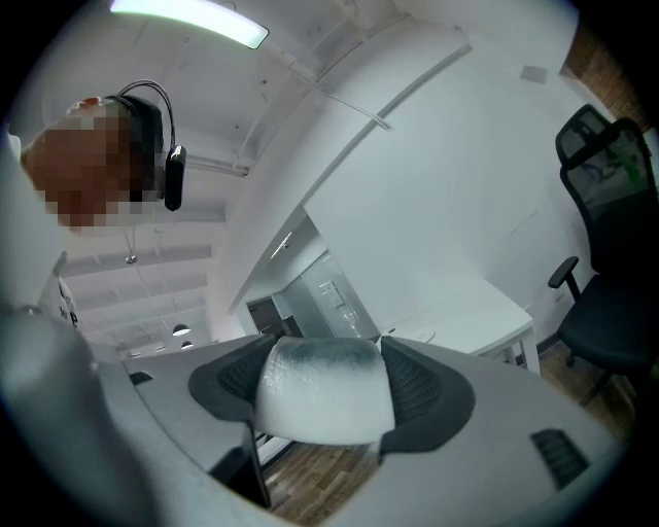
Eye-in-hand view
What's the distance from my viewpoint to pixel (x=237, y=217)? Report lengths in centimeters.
The camera is 242.8 cm from pixel (x=237, y=217).
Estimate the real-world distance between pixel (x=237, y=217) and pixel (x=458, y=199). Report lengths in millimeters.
Best guess: 2952 mm.
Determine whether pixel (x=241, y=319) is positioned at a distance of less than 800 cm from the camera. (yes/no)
Yes
